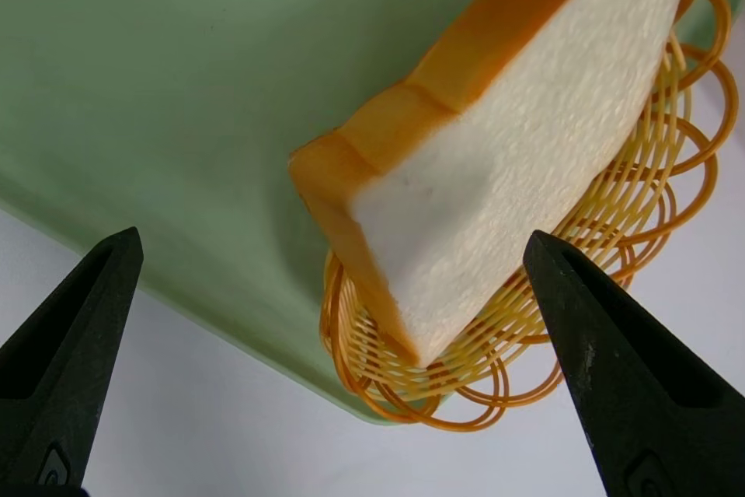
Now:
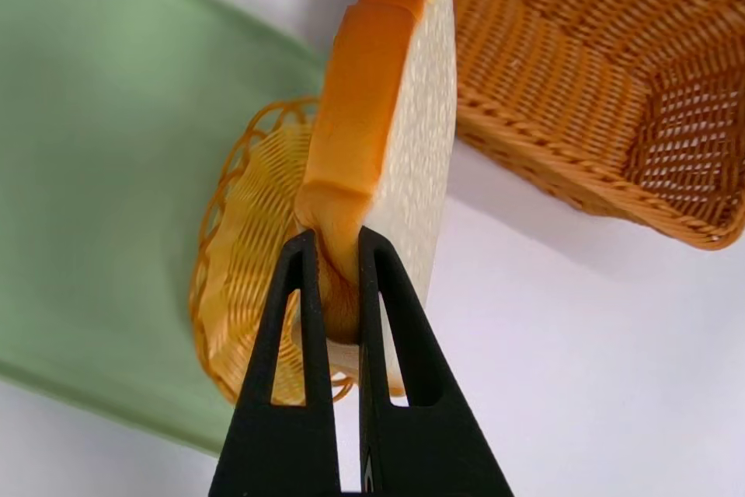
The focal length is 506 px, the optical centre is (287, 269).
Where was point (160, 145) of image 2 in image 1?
out of view
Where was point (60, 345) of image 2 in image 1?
[147, 201]
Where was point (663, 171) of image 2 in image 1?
out of view
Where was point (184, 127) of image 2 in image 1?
out of view
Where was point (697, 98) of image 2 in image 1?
out of view
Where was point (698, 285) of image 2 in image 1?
out of view
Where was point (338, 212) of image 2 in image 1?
moved
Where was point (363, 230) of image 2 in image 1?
moved
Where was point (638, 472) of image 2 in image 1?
hidden
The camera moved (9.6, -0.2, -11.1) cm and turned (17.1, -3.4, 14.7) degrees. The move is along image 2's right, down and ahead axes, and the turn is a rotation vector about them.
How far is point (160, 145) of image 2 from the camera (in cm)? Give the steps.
In image 1: out of view, so can't triangulate
Depth: about 31.9 cm
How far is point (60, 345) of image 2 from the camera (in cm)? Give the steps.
In image 1: (147, 201)
Lens distortion: small
With the camera's turn undone = (147, 201) rotated by (-17.1, 3.4, -14.7) degrees = (184, 386)
Parallax in x = 184 - 60 = 124 px
Pixels from centre = 184 - 287 = -103 px
Depth = (focal length * move right - pixels from centre * move ahead) / parallax = (506 * 9.6 - (-103) * (-11.1)) / 124 = (4857.6 - 1143.3) / 124 = 3714.3 / 124 = 30.0 cm
